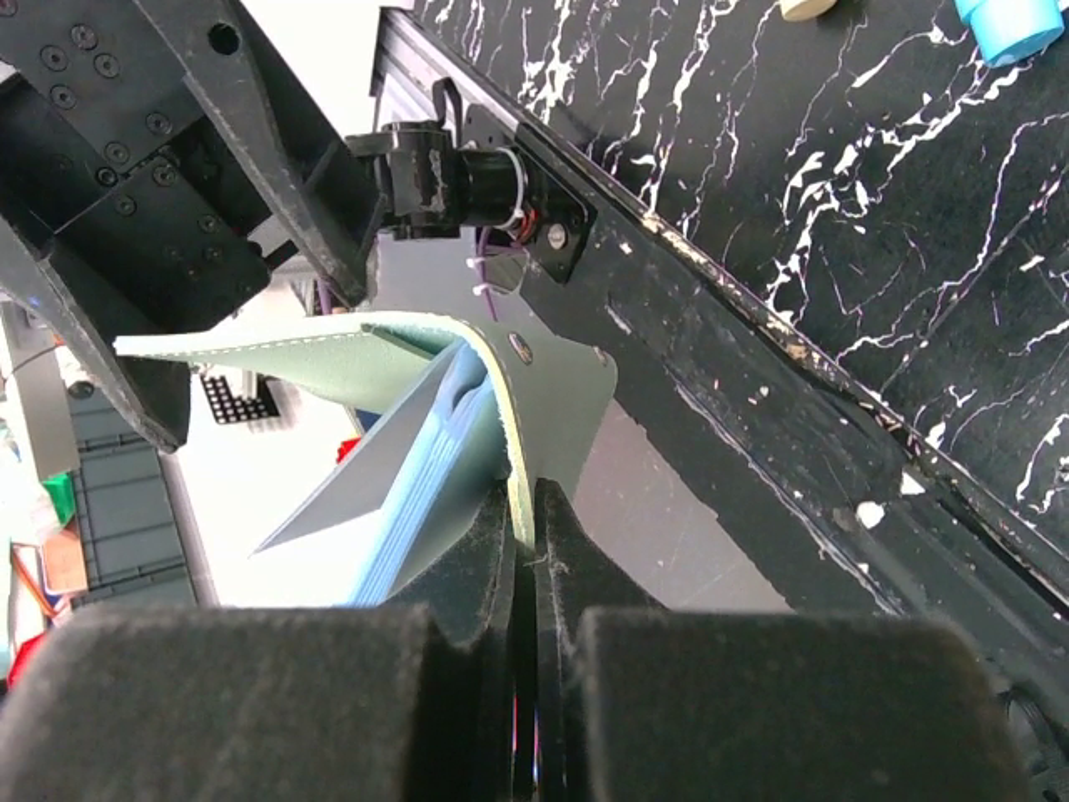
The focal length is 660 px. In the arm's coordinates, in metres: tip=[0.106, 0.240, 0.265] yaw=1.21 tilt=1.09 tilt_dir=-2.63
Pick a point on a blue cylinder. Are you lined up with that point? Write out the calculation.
Blue cylinder: at (1011, 29)
Going straight down, the gripper lands at: (528, 494)
Offset right in the picture ~ -0.007 m, after correcting for the viewing angle (in raw pixels, the point is right of the landing spot)
Offset up in the picture ~ 0.133 m
Picture right, in the arm's axes = (cos(yaw), sin(yaw)) = (cos(1.21), sin(1.21)) = (0.353, 0.936)
Picture up, in the arm's axes = (-sin(yaw), cos(yaw)) = (-0.936, 0.353)
Move = offset right * picture right + offset up * picture up = -0.007 * (0.353, 0.936) + 0.133 * (-0.936, 0.353) = (-0.127, 0.040) m
Goal = tip + move = (0.106, 0.240) + (-0.127, 0.040) = (-0.021, 0.280) m
Length of the move = sqrt((-0.127)**2 + 0.040**2) = 0.133 m
Lined up (within 0.02 m)? 0.133 >= 0.02, so no
